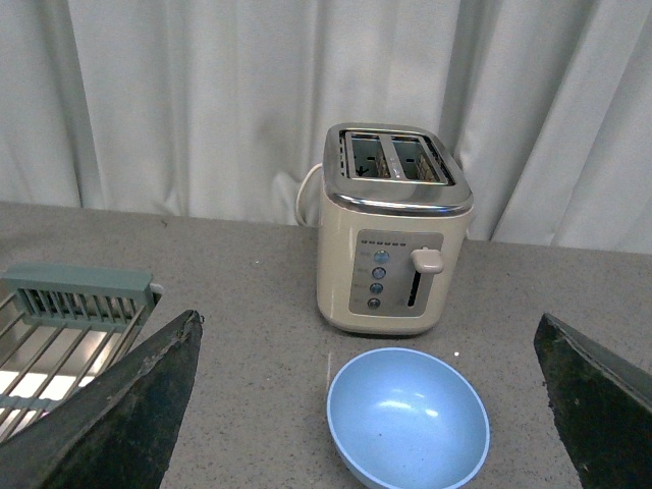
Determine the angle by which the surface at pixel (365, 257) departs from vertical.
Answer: 3°
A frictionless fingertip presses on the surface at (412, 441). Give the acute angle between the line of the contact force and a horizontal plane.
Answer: 85°
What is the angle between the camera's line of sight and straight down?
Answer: 57°
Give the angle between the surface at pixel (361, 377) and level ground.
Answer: 61°
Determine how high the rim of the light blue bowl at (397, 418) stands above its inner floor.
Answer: 5.3 centimetres
